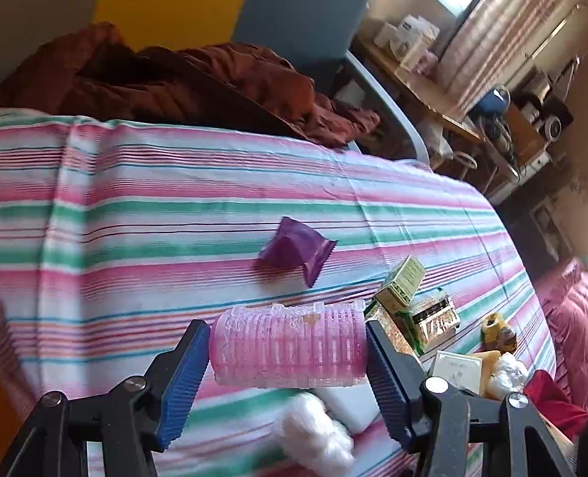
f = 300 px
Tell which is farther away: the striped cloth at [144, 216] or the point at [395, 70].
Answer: The point at [395, 70]
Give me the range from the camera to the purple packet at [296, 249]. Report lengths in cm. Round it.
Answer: 27 cm
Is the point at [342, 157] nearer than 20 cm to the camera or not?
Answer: No
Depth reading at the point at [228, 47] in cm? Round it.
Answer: 42 cm
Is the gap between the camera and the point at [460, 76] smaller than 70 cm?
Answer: No
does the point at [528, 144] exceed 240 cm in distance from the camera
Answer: No
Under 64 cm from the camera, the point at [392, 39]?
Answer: No
